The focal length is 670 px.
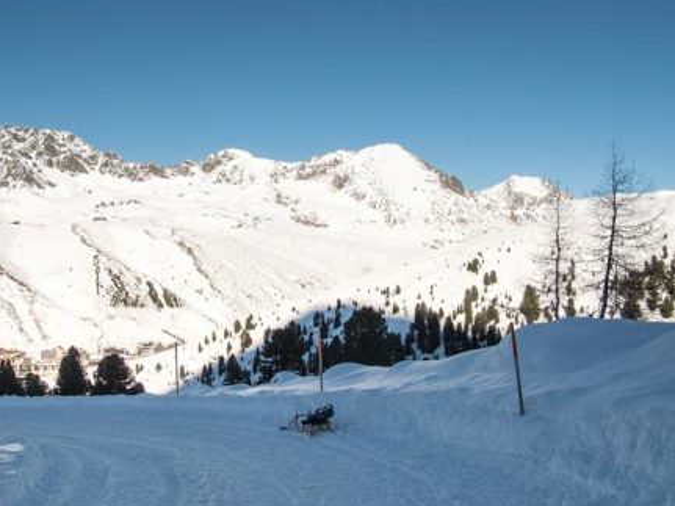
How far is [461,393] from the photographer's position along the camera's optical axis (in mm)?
20255

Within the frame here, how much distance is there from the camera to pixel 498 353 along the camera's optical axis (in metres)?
25.3

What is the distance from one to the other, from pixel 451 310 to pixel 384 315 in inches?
294

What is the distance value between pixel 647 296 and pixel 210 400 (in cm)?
3338

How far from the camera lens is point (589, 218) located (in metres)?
37.5

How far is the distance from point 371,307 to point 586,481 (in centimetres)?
6519

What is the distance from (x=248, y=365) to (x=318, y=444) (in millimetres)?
61227

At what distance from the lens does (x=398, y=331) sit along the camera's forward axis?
70.7m

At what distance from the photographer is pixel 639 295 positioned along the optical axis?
48894mm

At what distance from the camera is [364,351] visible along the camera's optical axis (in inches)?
2572

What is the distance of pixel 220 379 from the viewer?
75937 mm

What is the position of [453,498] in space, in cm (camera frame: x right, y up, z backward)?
(177, -399, -1114)

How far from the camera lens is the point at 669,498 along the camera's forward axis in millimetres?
10191

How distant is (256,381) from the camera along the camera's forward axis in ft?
223

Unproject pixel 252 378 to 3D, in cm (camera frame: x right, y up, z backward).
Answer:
(-942, -1332, -6999)

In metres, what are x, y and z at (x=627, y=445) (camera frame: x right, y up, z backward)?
(4.92, -3.38, -12.42)
